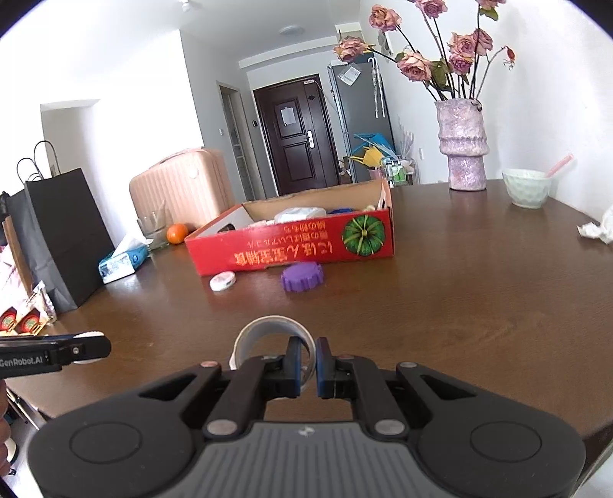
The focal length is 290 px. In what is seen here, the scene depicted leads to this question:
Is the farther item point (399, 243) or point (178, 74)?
point (178, 74)

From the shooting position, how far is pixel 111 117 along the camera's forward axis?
2531 millimetres

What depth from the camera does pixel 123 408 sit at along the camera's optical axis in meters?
0.05

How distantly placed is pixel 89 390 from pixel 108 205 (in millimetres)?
3924

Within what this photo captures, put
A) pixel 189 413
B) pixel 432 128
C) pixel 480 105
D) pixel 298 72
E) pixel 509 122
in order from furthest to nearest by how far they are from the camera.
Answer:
pixel 298 72 > pixel 432 128 > pixel 509 122 > pixel 480 105 > pixel 189 413

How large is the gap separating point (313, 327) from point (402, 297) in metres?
0.10

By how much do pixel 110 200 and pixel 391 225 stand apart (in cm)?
396.2

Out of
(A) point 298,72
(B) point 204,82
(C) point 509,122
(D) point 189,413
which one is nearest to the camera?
(D) point 189,413

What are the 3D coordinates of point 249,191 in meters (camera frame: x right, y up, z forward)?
(-0.852, 1.241, 3.987)

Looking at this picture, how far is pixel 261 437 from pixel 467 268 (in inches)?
13.05

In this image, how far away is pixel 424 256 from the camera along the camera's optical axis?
1.188 feet

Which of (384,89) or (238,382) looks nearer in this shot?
(238,382)

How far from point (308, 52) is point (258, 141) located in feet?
6.04

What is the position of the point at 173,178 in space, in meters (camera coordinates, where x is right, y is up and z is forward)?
(-0.388, 0.282, 0.722)

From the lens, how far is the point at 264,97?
4.27m

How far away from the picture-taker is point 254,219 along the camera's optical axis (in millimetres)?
640

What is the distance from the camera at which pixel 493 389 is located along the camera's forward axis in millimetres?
160

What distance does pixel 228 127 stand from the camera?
3.41m

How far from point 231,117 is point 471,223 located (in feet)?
13.53

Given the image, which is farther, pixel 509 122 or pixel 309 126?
pixel 309 126

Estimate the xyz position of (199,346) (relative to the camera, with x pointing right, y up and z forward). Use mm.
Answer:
(-118, -76, 288)

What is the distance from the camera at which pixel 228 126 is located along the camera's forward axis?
342.9 centimetres

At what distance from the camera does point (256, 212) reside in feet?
2.07
